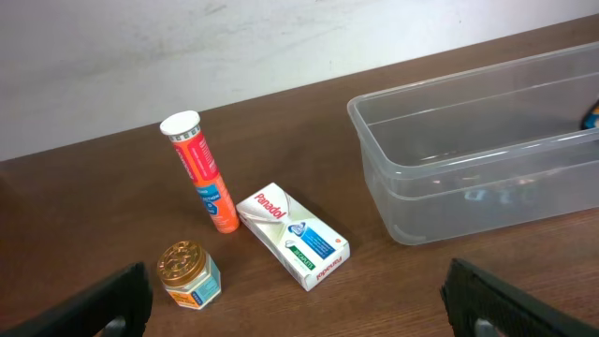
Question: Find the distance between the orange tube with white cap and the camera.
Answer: I'd say 253 mm.

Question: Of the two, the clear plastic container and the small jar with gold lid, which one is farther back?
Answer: I think the clear plastic container.

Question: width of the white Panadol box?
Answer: roughly 50 mm

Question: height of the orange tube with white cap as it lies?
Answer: Its top is 134 mm up.

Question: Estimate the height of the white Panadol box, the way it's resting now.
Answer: I'd say 27 mm.

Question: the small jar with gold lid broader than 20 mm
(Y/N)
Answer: Y

